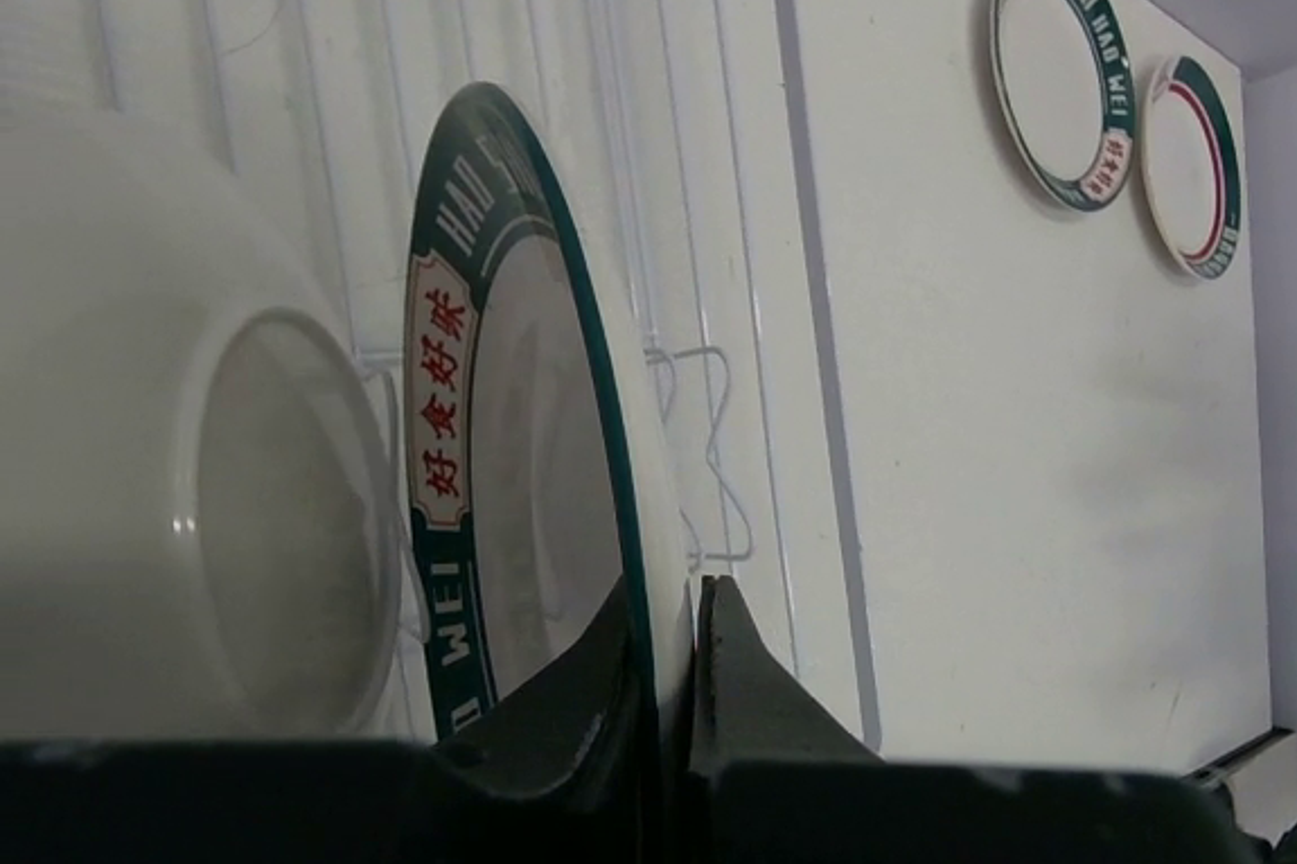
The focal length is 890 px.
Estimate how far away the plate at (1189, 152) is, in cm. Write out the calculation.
Actual size ≈ 20.2 cm
Edges: (1193, 59), (1193, 274)
Apparent size = 274 - 59 = 215 px
Depth = focal length × actual size / apparent size = 890 × 20.2 / 215 = 83.6 cm
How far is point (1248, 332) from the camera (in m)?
0.901
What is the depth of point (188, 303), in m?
0.161
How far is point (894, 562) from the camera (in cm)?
52.9
